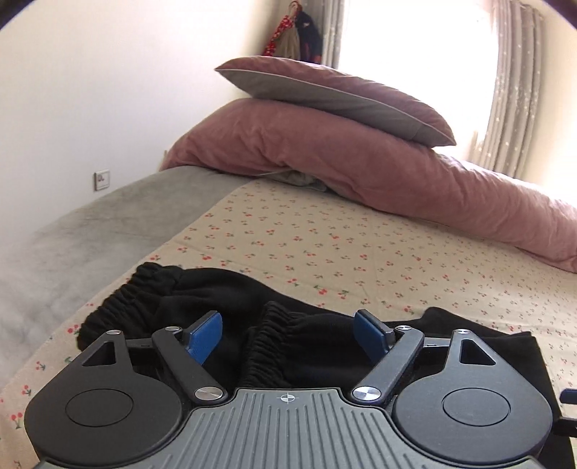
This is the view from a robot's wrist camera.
How far does the camera sit from the socket seen at (102, 180) (m)? Number only.
0.96
Tell me the distance from the camera to the grey blanket seen at (72, 245). Answer in m. Number only.
0.29
What's the camera depth reading for point (395, 36) (m)? Number only.
1.75
How far are point (177, 127) and the socket seen at (102, 180) from each other (m)? Number only.
0.58
